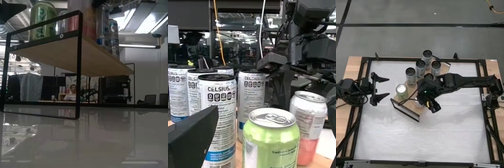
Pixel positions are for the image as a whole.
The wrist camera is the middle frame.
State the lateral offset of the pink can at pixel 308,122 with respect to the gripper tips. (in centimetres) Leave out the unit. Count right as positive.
+7.0
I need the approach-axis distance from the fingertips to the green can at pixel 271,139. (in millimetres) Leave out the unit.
25
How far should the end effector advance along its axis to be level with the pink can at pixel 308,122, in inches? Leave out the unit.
4.3
